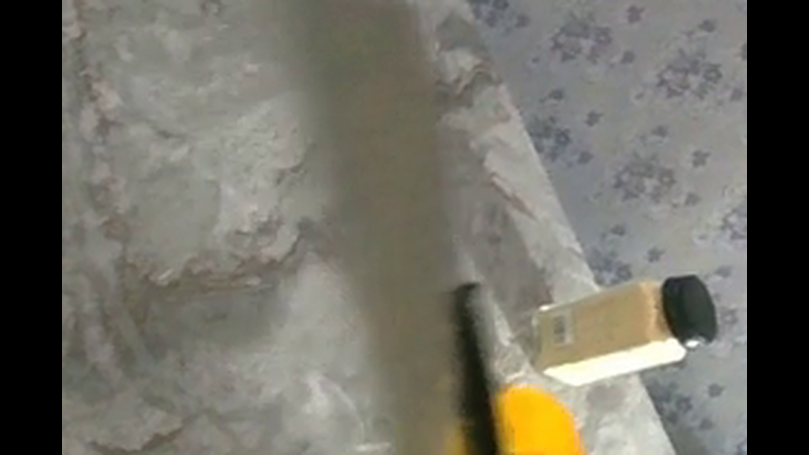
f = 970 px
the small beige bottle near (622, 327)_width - 5 cm
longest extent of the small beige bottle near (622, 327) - 12 cm
